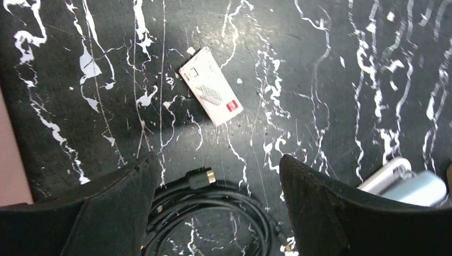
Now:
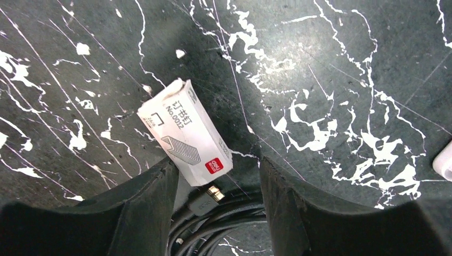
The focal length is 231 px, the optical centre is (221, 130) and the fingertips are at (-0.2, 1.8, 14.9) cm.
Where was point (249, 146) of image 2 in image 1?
[245, 153]
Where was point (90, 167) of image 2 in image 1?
[139, 120]
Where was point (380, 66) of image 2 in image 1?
[326, 137]
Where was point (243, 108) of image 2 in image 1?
[254, 128]
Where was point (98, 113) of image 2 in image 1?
[172, 89]
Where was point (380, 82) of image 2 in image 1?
[324, 146]
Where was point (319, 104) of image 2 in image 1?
[292, 144]
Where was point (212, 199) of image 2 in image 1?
[207, 179]
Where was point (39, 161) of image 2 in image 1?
[108, 100]
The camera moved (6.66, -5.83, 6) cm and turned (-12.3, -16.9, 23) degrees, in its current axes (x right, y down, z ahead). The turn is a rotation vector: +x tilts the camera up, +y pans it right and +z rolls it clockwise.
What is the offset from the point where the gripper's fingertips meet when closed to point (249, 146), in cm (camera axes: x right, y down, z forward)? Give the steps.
Same point in image 1: (245, 153)
Lens distortion: small
Without the rotation = (245, 153) rotated by (12.3, 16.9, -23) degrees = (315, 77)
Parallax in y = 77 - 146 = -69 px
Pixels from centre = 77 - 130 = -53 px
Depth = (focal length * move down - pixels from centre * move ahead) / parallax = (231 * (-5.83) - (-53) * 6) / (-69) = (-1346.73 - (-318)) / (-69) = -1028.73 / (-69) = 14.9 cm
Right of the camera = (x - centre x) * depth / focal length = (249 - 221) * 14.9 / 231 = 1.8 cm
Down from the camera = (y - centre y) * depth / focal length = (146 - 130) * 14.9 / 231 = 1.0 cm
From the fingertips = (right, down, depth) - fingertips = (1.8, 1.0, 14.9) - (-0.2, 1.8, 14.9) = (2.0, -0.8, 0.0) cm
Is that point where the fingertips would close? maybe
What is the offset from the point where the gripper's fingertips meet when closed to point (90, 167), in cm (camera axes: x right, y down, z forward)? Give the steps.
Same point in image 1: (139, 120)
Lens distortion: small
Without the rotation = (139, 120) rotated by (12.3, 16.9, -23) degrees = (201, 91)
Parallax in x = 201 - 90 = 111 px
Pixels from centre = 201 - 221 = -20 px
Depth = (focal length * move right - pixels from centre * move ahead) / parallax = (231 * 6.66 - (-20) * 6) / 111 = (1538.46 - (-120)) / 111 = 1658.46 / 111 = 14.9 cm
Right of the camera = (x - centre x) * depth / focal length = (90 - 221) * 14.9 / 231 = -8.4 cm
Down from the camera = (y - centre y) * depth / focal length = (167 - 130) * 14.9 / 231 = 2.4 cm
From the fingertips = (right, down, depth) - fingertips = (-8.4, 2.4, 14.9) - (-0.2, 1.8, 14.9) = (-8.2, 0.6, 0.0) cm
Is that point where the fingertips would close? no
